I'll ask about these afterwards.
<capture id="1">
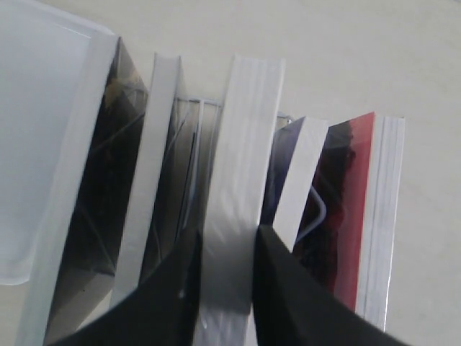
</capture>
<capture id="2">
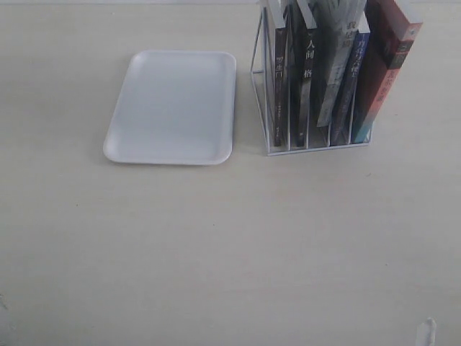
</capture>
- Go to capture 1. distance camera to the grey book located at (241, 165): 10.5 centimetres.
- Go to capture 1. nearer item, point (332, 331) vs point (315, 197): Point (332, 331).
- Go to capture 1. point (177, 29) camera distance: 37.7 centimetres.
